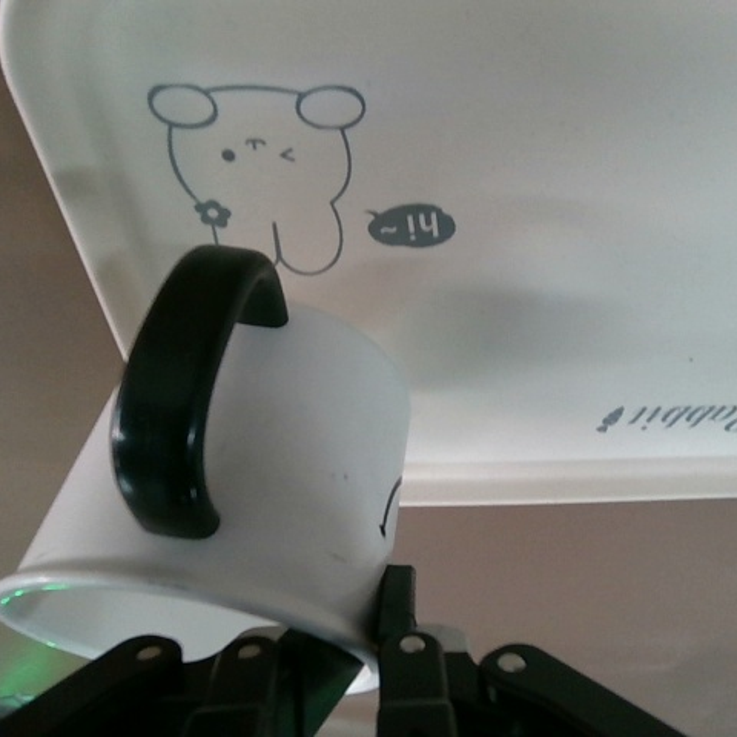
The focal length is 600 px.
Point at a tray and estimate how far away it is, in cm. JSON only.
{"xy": [608, 218], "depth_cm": 19.4}
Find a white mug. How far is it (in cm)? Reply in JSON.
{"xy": [226, 505], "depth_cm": 11.9}
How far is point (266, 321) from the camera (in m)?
0.151
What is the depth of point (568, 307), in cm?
21.9
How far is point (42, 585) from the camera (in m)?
0.116
